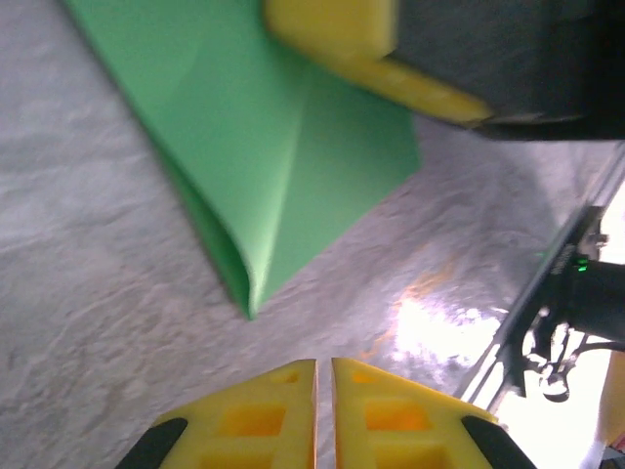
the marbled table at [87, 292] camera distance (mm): 83
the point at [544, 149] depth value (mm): 262
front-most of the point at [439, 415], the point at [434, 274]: point at [439, 415]
